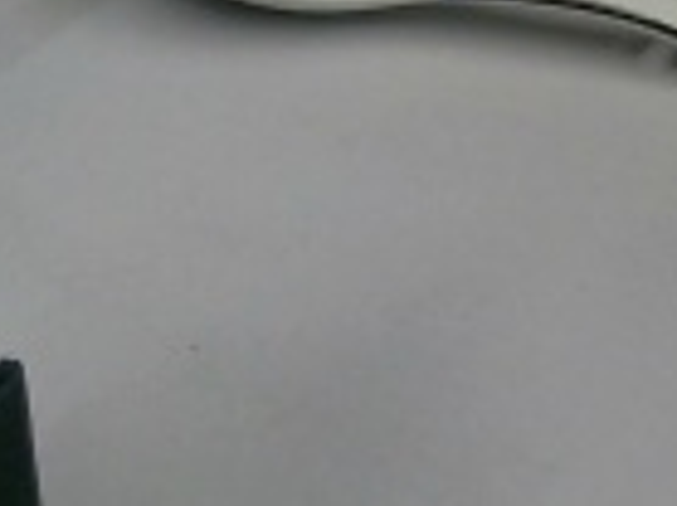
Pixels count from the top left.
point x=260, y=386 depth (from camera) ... 157 millimeters.
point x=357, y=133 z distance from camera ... 194 millimeters.
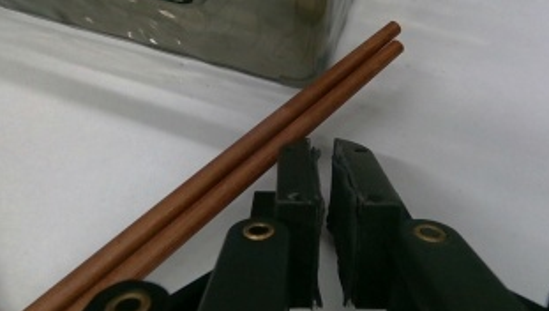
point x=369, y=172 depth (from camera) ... 81 millimeters.
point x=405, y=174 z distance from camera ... 119 millimeters.
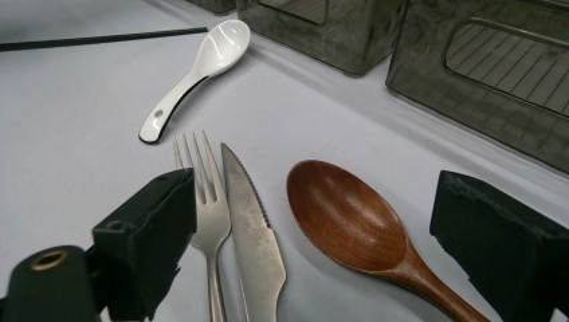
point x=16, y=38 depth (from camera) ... 311 millimeters.
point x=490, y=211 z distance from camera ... 70 millimeters.
